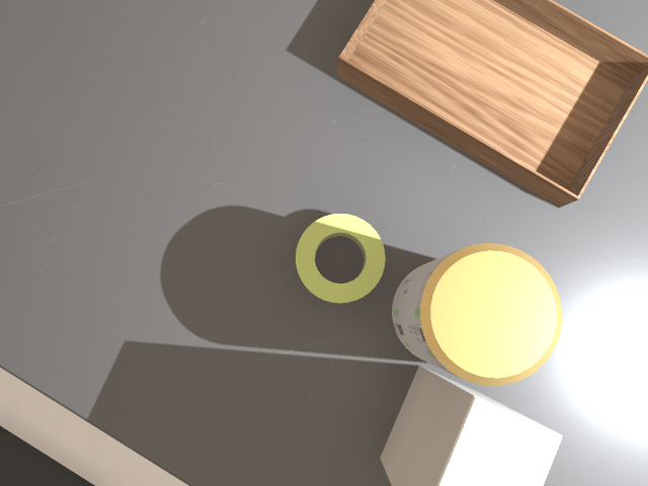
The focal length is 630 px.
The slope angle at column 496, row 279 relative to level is 0 degrees.
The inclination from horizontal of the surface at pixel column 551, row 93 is 0 degrees.
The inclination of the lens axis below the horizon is 84 degrees.
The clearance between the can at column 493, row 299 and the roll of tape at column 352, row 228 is 0.014 metres.
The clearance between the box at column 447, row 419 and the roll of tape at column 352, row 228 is 0.057 metres.
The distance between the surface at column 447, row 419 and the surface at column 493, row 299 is 0.059 metres.
